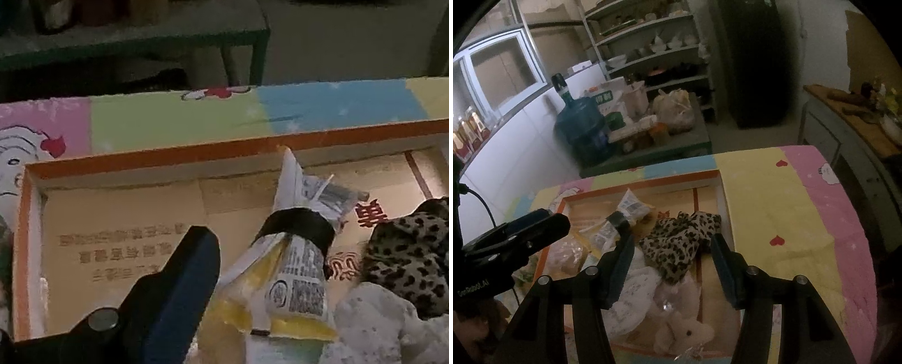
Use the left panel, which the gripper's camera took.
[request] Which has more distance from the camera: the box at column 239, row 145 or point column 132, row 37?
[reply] point column 132, row 37
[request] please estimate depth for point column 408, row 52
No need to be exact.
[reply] 162 cm
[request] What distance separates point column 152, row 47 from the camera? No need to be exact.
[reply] 80 cm
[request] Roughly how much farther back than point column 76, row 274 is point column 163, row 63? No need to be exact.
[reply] 115 cm
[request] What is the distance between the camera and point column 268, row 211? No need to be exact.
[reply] 26 cm
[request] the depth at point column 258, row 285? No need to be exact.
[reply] 20 cm
